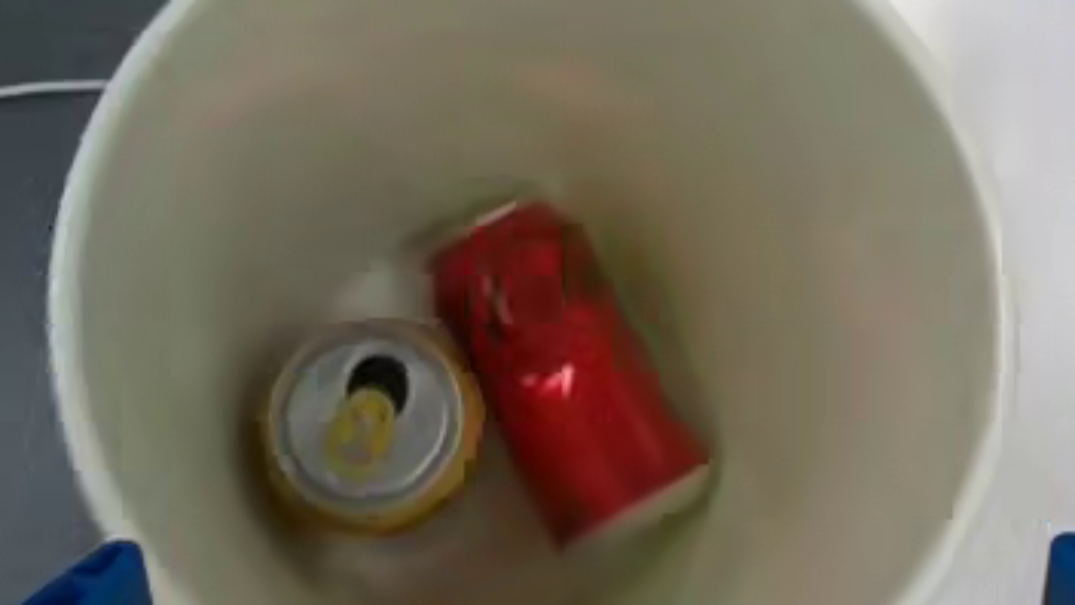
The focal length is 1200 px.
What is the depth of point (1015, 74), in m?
0.575
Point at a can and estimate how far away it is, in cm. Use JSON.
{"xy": [535, 319], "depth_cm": 37.4}
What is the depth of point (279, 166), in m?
0.333
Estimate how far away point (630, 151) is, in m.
0.385
